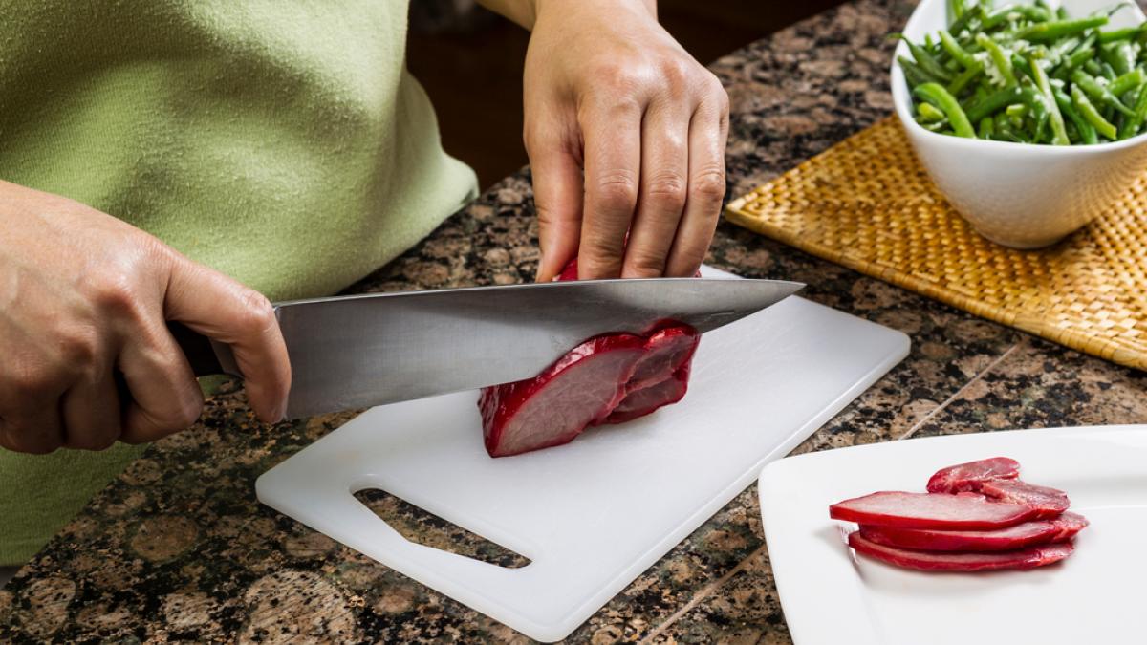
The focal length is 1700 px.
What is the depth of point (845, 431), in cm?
68.1
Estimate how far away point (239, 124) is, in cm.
73.6
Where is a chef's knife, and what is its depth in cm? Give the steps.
Pixel: (469, 333)
Opposite edges: (194, 370), (799, 287)
Size in the image = √((799 − 194)² + (370 − 287)²) = 611 px
Real size ≈ 23.7 cm
Distance = focal length × real size / size in the image = 1700 × 23.7 / 611 = 65.9 cm
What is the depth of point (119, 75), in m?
0.699
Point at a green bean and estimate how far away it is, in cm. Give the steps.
Pixel: (1050, 106)
Opposite edges: (1032, 61), (1063, 144)
Size in the image = √((1063 − 1032)² + (144 − 61)²) = 89 px
Real size ≈ 4.0 cm
Distance = focal length × real size / size in the image = 1700 × 4.0 / 89 = 76.4 cm
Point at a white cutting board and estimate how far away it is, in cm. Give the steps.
Pixel: (586, 477)
Opposite edges: (311, 526), (902, 357)
Size in the image = √((902 − 311)² + (526 − 357)²) = 615 px
Real size ≈ 24.0 cm
Distance = focal length × real size / size in the image = 1700 × 24.0 / 615 = 66.3 cm
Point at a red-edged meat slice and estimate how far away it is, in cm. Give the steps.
Pixel: (962, 559)
Opposite edges: (849, 546), (1069, 554)
Size in the image = √((1069 − 849)² + (554 − 546)²) = 220 px
Real size ≈ 7.5 cm
Distance = focal length × real size / size in the image = 1700 × 7.5 / 220 = 58.0 cm
